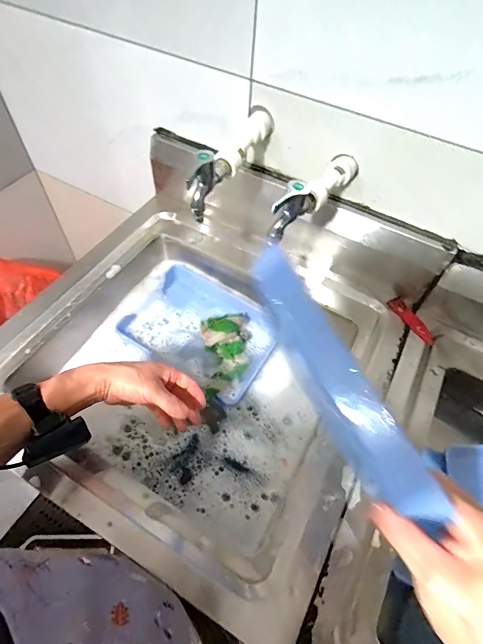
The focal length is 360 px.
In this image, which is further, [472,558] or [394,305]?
[394,305]

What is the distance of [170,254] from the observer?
827 millimetres

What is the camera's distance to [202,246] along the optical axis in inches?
31.70

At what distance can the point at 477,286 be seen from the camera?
59.6 centimetres

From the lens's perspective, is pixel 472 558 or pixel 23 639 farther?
pixel 472 558

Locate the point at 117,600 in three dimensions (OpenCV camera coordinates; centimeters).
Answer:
(-10.7, 24.1, 31.5)

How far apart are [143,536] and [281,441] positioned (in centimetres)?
27.7

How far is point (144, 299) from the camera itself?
0.784 metres

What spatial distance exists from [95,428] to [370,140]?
658 mm

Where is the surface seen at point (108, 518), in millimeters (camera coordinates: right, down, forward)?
(-169, 250, 463)

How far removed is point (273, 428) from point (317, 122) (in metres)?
0.527

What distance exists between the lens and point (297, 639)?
0.404m

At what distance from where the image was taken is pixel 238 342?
0.711 meters

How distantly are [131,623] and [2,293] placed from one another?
34.53 inches

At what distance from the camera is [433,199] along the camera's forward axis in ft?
1.891

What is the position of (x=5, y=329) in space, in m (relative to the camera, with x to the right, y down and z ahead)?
(-0.398, 0.012, 0.615)

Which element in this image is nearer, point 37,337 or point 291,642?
point 291,642

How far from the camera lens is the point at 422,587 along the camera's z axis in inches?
10.26

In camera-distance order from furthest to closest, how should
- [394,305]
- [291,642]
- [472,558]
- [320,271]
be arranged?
1. [320,271]
2. [394,305]
3. [291,642]
4. [472,558]

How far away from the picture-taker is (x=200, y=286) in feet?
2.660

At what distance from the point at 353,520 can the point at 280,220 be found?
0.407m

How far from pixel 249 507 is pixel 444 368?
0.399 m

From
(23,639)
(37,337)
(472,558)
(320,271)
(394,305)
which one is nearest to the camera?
(23,639)
